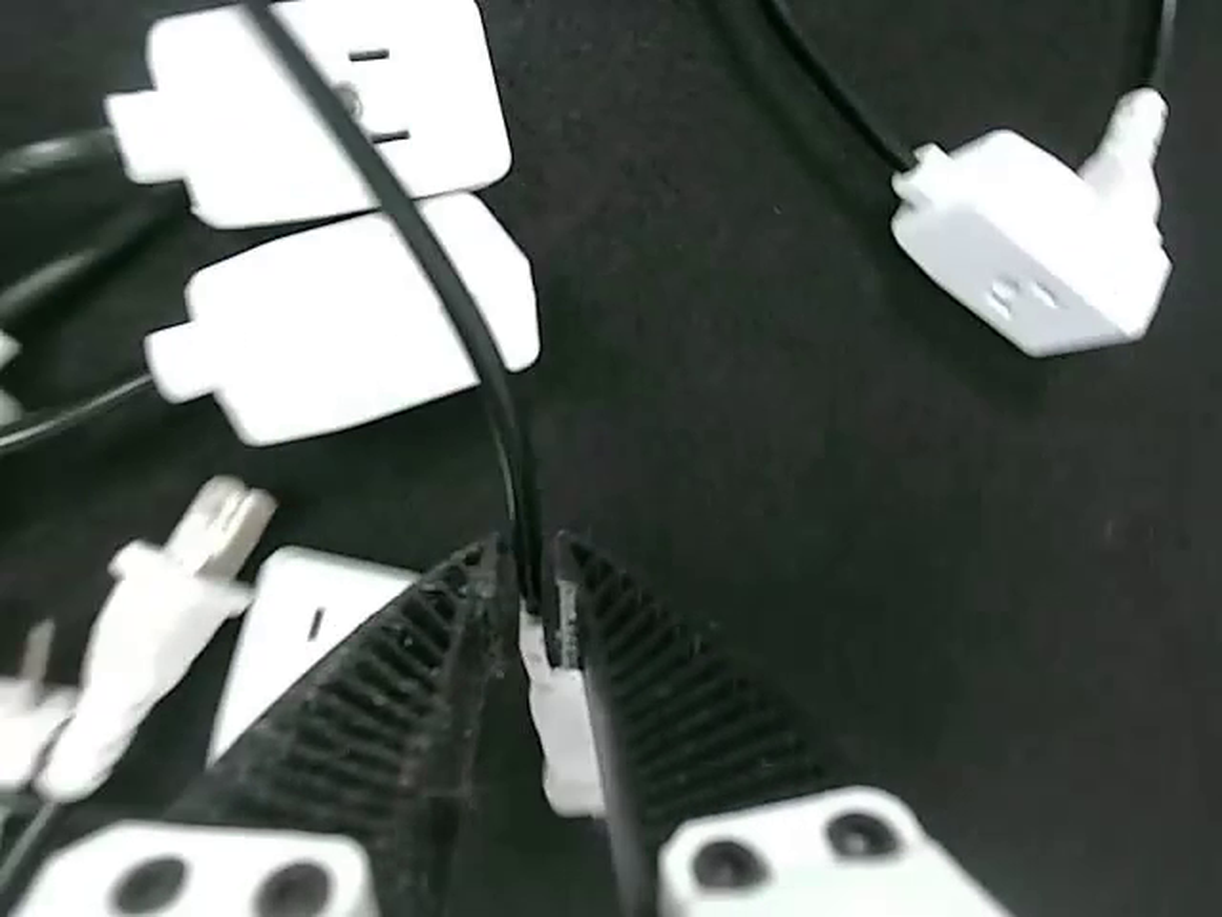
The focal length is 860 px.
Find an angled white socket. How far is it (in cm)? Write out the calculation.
Location: (1041, 237)
Endpoints: (924, 270), (1160, 208)
Size in the image = √((1160 - 924)² + (270 - 208)²) = 244 px
Physical size ≈ 5.2 cm
Depth = focal length · physical size / size in the image = 860 · 5.2 / 244 = 18.3 cm
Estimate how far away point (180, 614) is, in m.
0.139
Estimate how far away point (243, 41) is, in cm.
12.5
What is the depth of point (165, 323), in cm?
14.8
